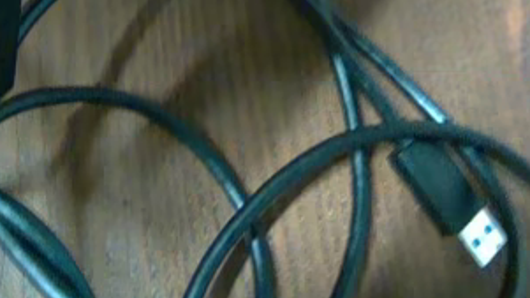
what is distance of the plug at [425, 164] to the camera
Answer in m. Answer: 0.155 m
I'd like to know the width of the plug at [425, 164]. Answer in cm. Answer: 1.4 cm
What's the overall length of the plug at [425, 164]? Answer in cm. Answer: 3.8 cm
